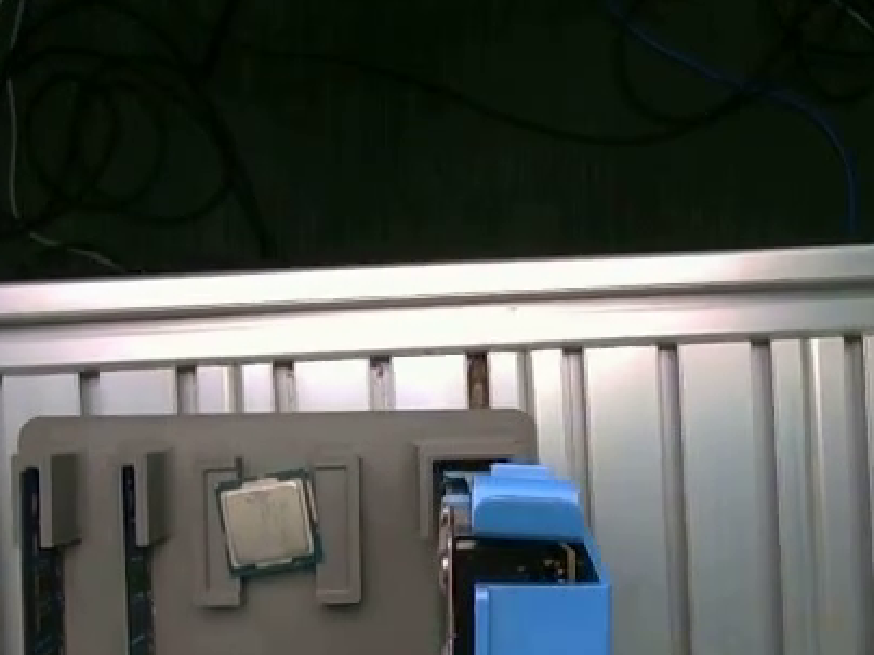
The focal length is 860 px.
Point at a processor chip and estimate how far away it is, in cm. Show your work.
Position in the image: (269, 511)
Edge pixels: (262, 478), (275, 570)
Size in the image = √((275 - 262)² + (570 - 478)²) = 93 px
True size ≈ 3.6 cm
Distance from the camera = focal length · true size / size in the image = 860 · 3.6 / 93 = 33.3 cm
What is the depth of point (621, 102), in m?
1.207
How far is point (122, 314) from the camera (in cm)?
34.9
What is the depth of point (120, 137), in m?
1.182
